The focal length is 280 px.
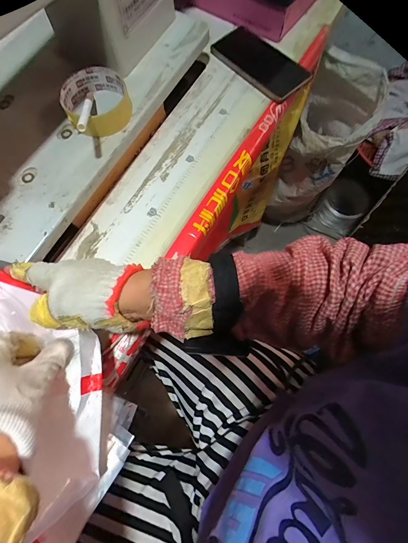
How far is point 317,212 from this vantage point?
1.191 m

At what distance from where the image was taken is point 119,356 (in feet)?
1.070

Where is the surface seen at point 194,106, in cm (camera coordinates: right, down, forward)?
(-1.5, -25.8, 44.6)

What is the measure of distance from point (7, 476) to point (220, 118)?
47.0cm

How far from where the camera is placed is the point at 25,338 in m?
0.266

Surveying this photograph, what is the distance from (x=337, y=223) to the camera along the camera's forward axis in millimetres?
1224

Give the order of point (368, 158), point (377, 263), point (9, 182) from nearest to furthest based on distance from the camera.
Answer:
point (377, 263)
point (9, 182)
point (368, 158)

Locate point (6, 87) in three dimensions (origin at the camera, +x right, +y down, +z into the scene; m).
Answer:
(-0.268, -0.249, 0.386)

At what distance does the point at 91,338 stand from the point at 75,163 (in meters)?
0.214

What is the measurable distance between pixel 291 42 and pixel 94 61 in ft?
1.092

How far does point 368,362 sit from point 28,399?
24.9 centimetres

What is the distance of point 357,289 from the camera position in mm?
228

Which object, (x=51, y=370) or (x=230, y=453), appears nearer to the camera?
(x=51, y=370)

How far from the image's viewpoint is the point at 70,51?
0.377 meters

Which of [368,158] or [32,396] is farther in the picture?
[368,158]

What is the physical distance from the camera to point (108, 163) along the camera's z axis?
35.4 centimetres

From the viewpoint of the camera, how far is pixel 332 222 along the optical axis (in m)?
1.225

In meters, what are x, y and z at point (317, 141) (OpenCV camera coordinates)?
(0.257, -0.295, 0.646)

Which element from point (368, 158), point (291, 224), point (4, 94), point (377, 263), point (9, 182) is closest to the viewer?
point (377, 263)

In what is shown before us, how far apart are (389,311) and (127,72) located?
42.7 centimetres

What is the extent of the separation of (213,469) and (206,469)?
0.012 meters

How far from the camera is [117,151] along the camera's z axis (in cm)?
35.9

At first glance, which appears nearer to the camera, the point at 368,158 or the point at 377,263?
the point at 377,263
